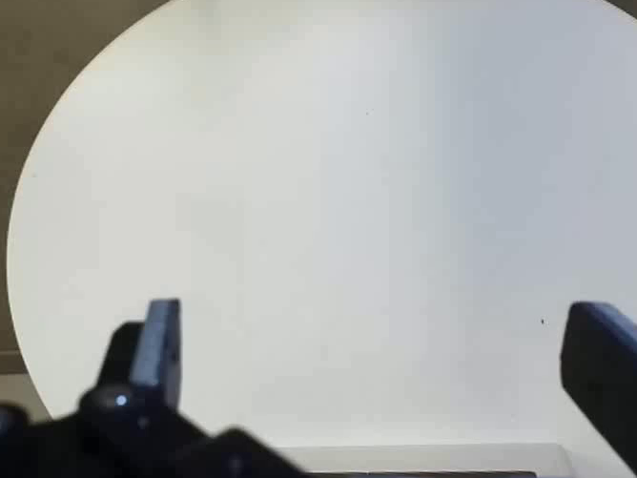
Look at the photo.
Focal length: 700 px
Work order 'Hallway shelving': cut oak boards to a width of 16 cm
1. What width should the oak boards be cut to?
16 cm
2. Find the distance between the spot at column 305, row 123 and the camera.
0.775 metres
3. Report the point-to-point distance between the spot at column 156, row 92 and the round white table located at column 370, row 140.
0.245 metres
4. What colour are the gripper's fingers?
The gripper's fingers are black.
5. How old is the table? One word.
Unknown
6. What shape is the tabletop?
The tabletop is round.
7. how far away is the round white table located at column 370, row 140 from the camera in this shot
0.777 metres
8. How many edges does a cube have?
Twelve edges
